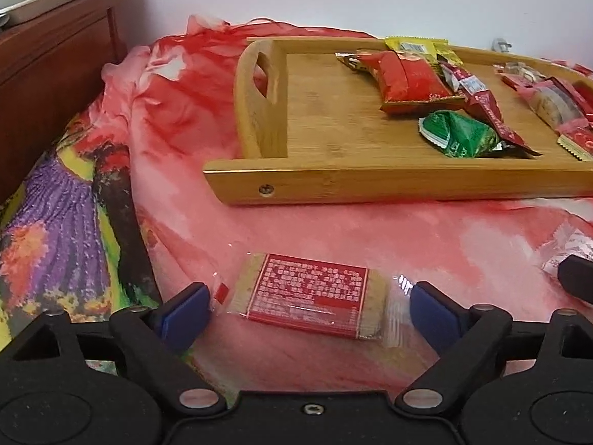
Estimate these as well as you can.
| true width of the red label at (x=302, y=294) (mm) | 48 |
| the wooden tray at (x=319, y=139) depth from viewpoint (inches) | 9.7 |
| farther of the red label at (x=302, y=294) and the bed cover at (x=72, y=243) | bed cover |
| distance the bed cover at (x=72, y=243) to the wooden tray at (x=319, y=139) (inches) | 6.6 |
